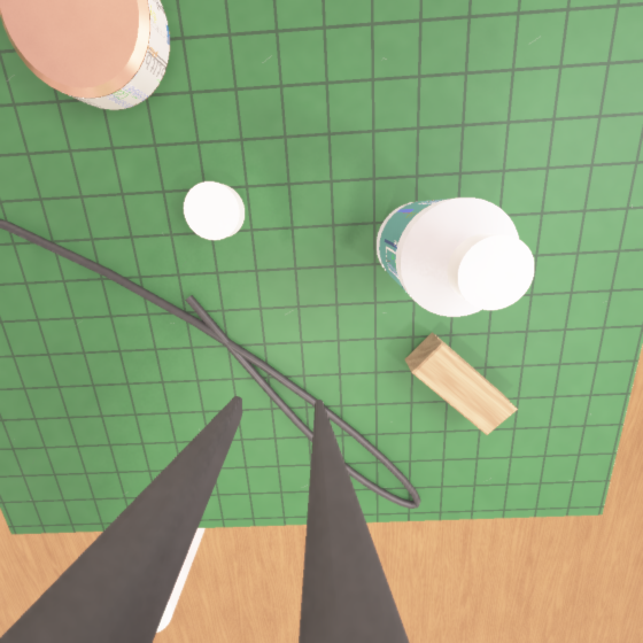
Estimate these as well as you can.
- What's the distance to the block near (459, 384) from the camera position (centimetres)? Round it. Don't use digits.
- twenty-seven centimetres
- Find which of the can near (92, 46) and the bottle near (455, 255) lies farther from the camera.
- the can
- is the cap near (214, 210) closer than 10 centimetres to the camera
Reply YES or NO.
- NO
- Which one's nearer, the surface at (474, 332) or the surface at (64, 12)?
- the surface at (64, 12)
